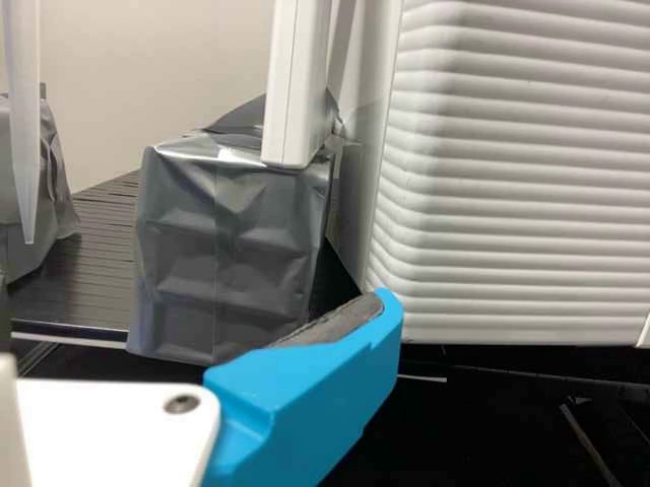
Q: More than 9 cm between the camera and the spot at (311, 110)? Answer in JSON.
A: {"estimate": true}
Q: Find the distance between the spot at (59, 195) and the camera. Answer in centimeters. Answer in JSON.
A: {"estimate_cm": 35.1}
Q: Estimate how far the spot at (140, 297) lies from the spot at (59, 195) in the physical scene. Answer in centimeters. Answer in JSON.
A: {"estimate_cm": 18.5}
Q: At what distance from the camera does the spot at (140, 297) appear? Answer in centimeters. Answer in JSON.
A: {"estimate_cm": 22.2}
